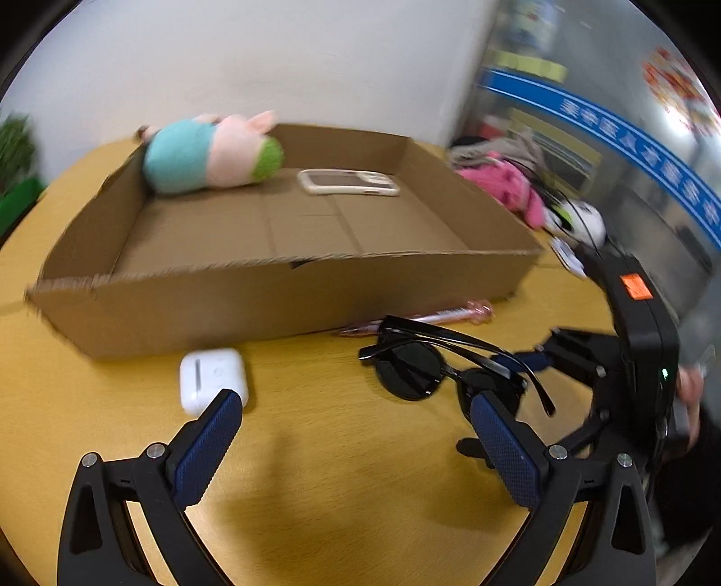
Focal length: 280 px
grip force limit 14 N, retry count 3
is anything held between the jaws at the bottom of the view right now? No, the jaws are open and nothing is gripped between them.
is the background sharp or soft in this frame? soft and a bit blurry
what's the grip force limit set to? 14 N
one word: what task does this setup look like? Sorting
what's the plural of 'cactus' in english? It's 'cacti', though 'cactuses' is also accepted.
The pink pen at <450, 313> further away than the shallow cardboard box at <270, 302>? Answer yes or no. Yes
